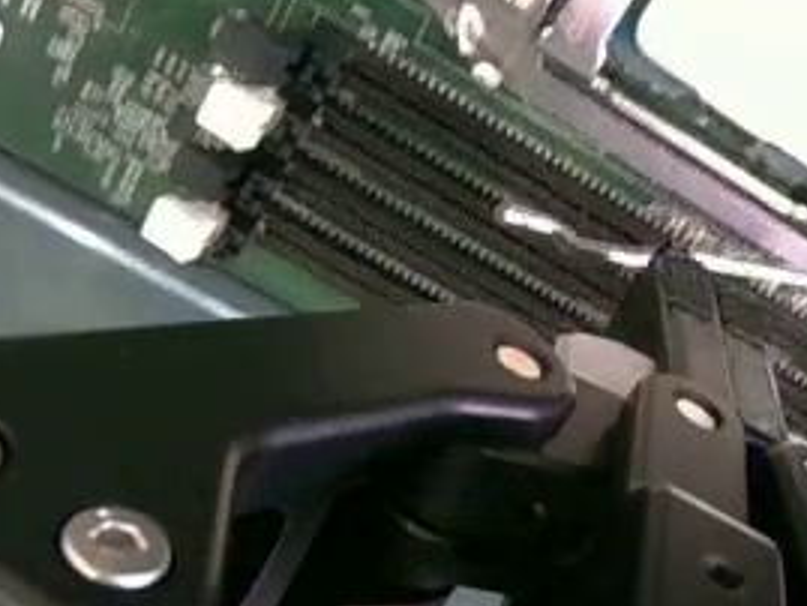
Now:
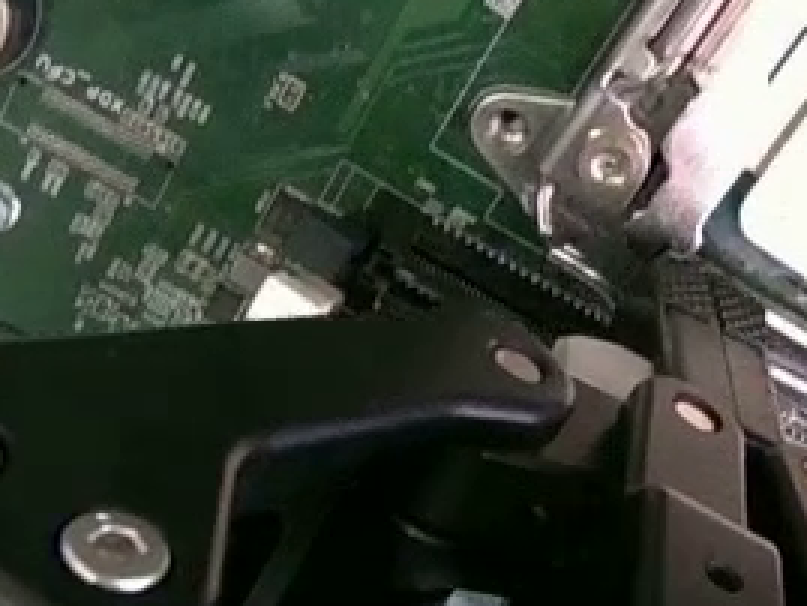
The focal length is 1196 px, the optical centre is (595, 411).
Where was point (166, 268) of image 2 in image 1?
[133, 89]
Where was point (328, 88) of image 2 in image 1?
out of view
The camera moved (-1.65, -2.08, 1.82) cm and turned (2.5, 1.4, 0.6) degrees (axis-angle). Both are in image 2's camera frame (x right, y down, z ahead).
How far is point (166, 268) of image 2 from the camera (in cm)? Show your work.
Match in image 1: (133, 89)
Lens distortion: small
Corrected for the turn = (133, 89) rotated by (-2.5, -1.4, -0.6) degrees = (101, 146)
Parallax in y = 146 − 268 = -122 px
Pixels from centre = 146 − 411 = -265 px
Depth = (focal length × move down − pixels from centre × move ahead) ÷ parallax = (1196 × (-2.08) − (-265) × 1.82) ÷ (-122) = (-2487.68 − (-482.3)) ÷ (-122) = -2005.38 ÷ (-122) = 16.4 cm
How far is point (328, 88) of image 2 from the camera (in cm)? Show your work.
Match in image 1: out of view, so can't triangulate
Depth by eye ≈ 14.9 cm
